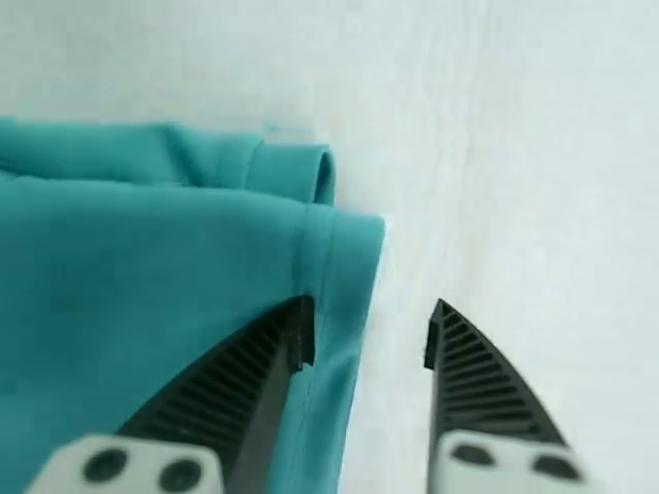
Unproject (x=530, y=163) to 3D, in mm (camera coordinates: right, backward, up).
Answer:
(56, -137, 25)

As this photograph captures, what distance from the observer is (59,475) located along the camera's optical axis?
68 mm

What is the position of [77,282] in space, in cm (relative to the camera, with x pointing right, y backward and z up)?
(-7.2, -12.8, -1.0)

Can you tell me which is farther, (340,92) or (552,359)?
(552,359)

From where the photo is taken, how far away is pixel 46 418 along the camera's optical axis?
0.135 meters

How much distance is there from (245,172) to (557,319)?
10.8 centimetres

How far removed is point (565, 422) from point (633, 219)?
2.84 inches

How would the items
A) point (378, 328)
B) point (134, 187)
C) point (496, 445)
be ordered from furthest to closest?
point (378, 328) → point (134, 187) → point (496, 445)

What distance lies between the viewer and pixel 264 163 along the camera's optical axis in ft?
0.413

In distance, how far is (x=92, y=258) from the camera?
0.414 feet

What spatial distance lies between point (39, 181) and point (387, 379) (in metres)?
0.118

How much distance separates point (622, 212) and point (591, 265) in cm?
1.8

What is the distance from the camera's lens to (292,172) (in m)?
0.125

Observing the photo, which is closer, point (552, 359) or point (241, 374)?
point (241, 374)

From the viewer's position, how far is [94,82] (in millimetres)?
132

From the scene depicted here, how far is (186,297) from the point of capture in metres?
0.131

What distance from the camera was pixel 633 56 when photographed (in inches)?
5.08

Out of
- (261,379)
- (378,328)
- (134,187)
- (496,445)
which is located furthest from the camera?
(378,328)

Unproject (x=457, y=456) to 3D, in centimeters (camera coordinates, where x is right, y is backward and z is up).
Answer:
(1.9, -7.4, -3.3)

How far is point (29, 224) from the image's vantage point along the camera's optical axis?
0.400ft

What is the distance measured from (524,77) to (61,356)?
15.3 cm
